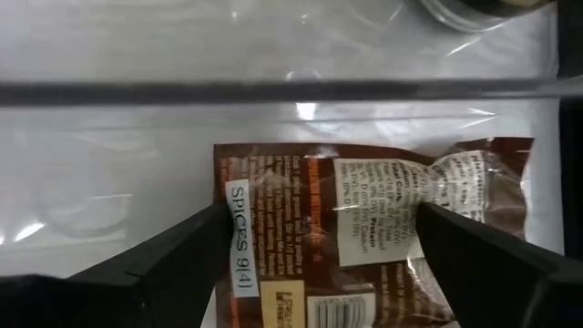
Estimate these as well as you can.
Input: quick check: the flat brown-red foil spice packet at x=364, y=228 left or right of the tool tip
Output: right
